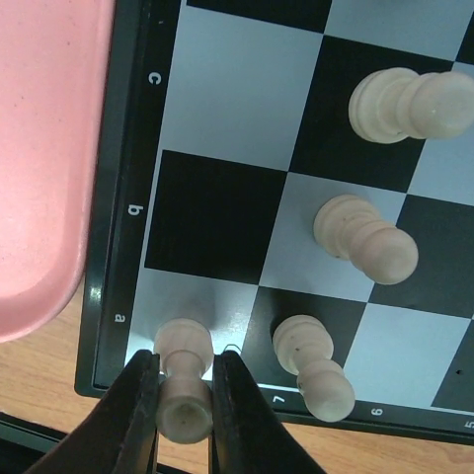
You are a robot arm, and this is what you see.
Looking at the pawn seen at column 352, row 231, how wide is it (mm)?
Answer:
11 mm
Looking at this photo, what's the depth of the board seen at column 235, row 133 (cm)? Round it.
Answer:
9 cm
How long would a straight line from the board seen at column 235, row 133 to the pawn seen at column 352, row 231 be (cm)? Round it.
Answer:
4 cm
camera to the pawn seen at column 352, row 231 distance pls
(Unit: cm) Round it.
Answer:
9 cm
